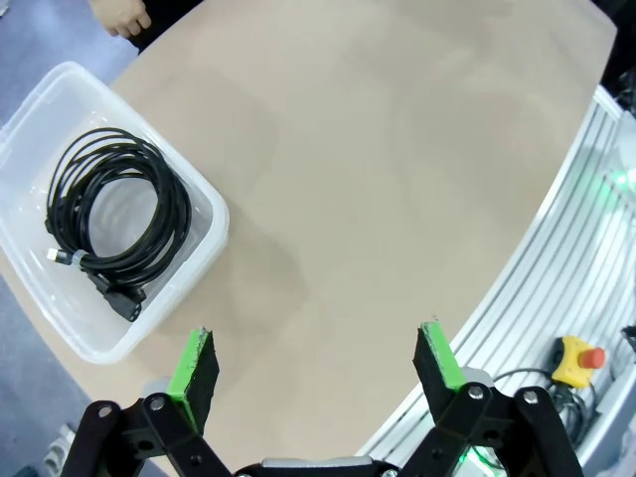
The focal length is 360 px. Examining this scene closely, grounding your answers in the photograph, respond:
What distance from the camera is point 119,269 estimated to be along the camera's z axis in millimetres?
338

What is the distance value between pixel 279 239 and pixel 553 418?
14.29 inches

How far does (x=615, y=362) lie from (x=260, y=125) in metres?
0.82

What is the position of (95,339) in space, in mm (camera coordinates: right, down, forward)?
(-226, 97, 311)

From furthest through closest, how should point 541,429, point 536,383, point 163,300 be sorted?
point 536,383 → point 163,300 → point 541,429

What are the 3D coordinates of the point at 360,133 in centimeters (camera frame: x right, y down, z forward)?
(5.5, -14.1, 44.0)

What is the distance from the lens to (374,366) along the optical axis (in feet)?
1.31

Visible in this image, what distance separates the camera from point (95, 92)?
33.7 cm

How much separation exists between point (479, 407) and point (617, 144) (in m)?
0.86

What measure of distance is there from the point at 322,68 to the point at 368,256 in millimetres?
264

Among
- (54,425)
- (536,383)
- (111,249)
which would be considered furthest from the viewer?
(54,425)

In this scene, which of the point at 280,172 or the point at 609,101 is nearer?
the point at 280,172

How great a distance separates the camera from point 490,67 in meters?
0.46

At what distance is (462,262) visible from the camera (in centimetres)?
41.8

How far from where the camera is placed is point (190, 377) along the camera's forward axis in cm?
10.7

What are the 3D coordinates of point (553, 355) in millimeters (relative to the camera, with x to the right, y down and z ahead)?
(439, 205, 545)

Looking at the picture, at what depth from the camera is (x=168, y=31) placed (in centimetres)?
46.2

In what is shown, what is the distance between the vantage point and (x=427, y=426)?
0.54m

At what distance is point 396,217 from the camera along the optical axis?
0.42 meters

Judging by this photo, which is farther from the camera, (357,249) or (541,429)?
(357,249)

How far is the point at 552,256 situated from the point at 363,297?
42.3cm

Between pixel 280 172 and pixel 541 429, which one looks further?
pixel 280 172

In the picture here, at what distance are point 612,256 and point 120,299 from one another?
86.6 cm
